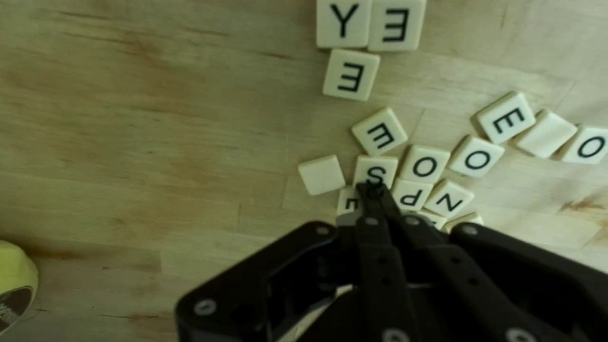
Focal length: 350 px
With the plain block located at [321, 175] as the goal, is the required motion of the tile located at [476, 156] to the left or to the right in the image?
Left
Fingers open to 1 cm. Is the tile too wide for them? (yes/no)
Yes
is the plain block located at [321, 175] narrow enough for a gripper opening of 4 cm? (yes/no)
Yes
